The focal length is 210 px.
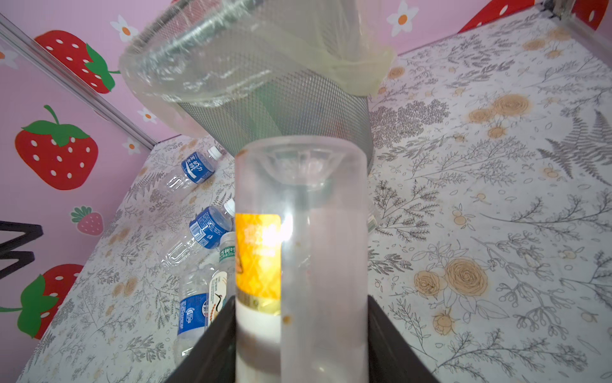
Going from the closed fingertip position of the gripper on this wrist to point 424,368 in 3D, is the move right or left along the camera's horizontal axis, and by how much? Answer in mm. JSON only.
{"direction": "right", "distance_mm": 34}

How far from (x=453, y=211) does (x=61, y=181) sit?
37.56 inches

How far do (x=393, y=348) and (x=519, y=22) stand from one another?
621mm

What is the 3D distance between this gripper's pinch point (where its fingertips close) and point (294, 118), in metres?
0.167

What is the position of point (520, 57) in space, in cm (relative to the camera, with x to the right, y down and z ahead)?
(37.6, -20.9, 36.9)

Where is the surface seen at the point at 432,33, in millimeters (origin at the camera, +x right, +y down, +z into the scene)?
(301, -334, 497)

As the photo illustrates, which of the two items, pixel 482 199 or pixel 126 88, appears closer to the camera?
pixel 482 199

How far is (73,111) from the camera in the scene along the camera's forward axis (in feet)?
2.178

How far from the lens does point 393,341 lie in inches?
2.66

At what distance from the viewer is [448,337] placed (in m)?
0.225

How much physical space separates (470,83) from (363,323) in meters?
0.469

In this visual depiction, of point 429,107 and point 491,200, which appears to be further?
point 429,107

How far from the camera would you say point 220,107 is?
0.194m

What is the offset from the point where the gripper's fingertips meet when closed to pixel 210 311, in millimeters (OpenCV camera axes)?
(-120, 104, 188)

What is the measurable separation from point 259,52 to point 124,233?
65.8cm

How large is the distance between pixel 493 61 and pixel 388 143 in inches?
9.36

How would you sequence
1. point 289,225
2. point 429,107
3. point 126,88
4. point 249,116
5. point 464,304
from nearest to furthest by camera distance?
point 289,225, point 249,116, point 464,304, point 429,107, point 126,88

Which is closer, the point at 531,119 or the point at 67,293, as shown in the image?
the point at 531,119

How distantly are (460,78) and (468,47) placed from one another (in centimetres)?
9.1

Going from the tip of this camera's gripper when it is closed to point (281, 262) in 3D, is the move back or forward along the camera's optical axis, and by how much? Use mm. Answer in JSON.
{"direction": "back", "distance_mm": 30}

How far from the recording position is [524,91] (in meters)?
0.335

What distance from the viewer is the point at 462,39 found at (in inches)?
17.64

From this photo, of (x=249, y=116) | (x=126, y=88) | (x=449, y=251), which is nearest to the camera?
(x=249, y=116)

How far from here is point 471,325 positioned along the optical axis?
223mm

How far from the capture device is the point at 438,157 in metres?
0.335

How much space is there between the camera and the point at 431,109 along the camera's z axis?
0.386 m

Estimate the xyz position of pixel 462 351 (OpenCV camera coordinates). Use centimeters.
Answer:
(16.1, 15.6, 21.6)
